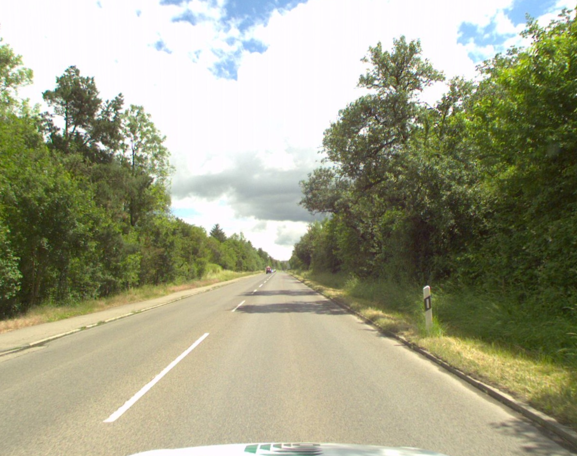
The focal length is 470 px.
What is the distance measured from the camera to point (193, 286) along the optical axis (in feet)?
140

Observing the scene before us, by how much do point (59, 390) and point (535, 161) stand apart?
11.9 m

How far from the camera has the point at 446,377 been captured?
6381 mm

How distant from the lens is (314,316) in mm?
14708

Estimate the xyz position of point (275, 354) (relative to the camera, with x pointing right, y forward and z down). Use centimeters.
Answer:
(-25, 803, 221)

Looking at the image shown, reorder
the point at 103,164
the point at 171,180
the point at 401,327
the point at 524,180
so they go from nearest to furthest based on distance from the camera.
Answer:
the point at 401,327
the point at 524,180
the point at 103,164
the point at 171,180

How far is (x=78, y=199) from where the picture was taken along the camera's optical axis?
18724mm

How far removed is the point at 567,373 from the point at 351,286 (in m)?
22.4

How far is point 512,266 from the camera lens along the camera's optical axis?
42.1 feet

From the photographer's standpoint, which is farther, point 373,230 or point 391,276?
point 373,230

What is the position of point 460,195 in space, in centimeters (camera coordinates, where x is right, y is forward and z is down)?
(568, 1584, -100)

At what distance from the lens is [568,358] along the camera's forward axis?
7.38 metres

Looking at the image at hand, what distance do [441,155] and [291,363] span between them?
13.3m

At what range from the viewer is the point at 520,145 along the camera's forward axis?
12056 millimetres

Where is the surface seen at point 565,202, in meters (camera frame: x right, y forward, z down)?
(6.37, 11.03, -0.54)

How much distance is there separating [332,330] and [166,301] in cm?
1712

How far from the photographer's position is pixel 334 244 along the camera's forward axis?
5087cm

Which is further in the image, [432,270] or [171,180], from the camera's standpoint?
[171,180]

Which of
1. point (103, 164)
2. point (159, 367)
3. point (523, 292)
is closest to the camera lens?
point (159, 367)

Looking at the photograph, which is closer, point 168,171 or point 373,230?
point 373,230

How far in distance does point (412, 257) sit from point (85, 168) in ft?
48.7

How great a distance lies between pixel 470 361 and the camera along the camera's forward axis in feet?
21.9

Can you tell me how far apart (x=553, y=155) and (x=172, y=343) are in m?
9.48
